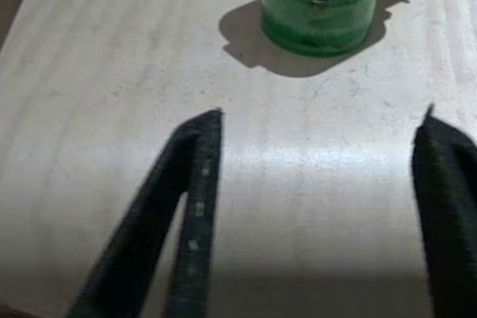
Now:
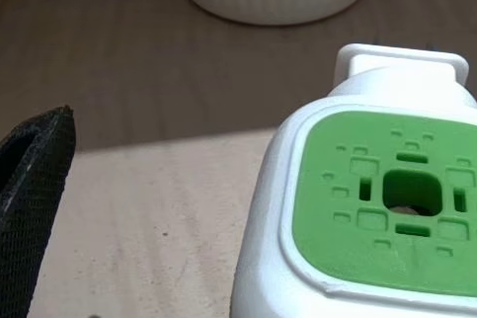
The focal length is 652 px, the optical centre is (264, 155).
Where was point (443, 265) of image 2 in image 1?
out of view
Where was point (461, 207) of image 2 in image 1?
out of view
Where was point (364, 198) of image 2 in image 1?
out of view
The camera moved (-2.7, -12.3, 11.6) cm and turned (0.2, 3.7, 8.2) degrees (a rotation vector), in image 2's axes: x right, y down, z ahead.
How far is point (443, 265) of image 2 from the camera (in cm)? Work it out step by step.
In image 1: out of view, so can't triangulate
Estimated depth ≈ 8.8 cm
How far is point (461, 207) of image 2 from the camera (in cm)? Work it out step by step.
In image 1: out of view, so can't triangulate
Estimated depth ≈ 9.7 cm
